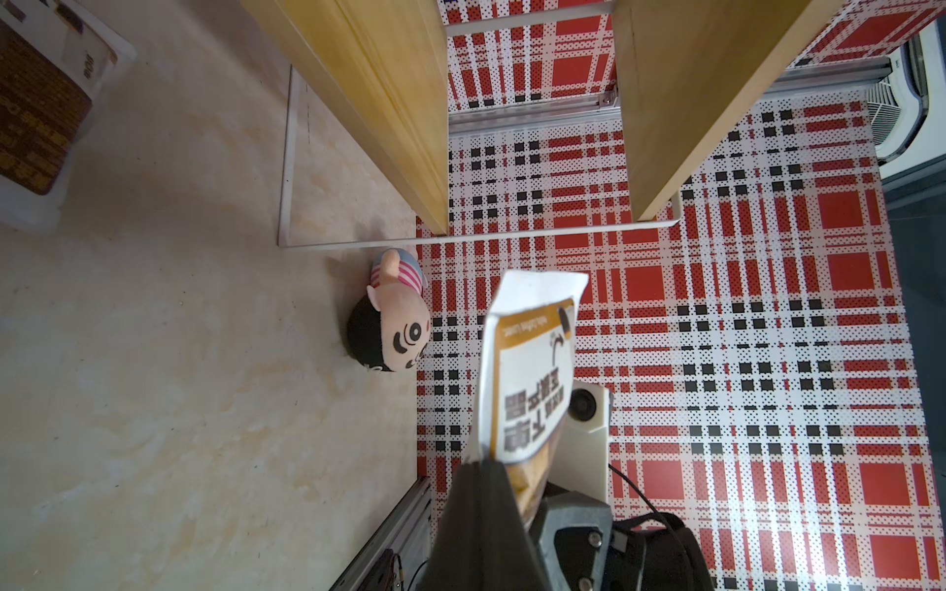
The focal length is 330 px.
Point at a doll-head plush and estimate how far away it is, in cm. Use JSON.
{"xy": [389, 321], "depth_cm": 39.6}
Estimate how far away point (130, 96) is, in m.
0.201
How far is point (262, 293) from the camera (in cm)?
29.5
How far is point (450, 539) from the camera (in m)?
0.066
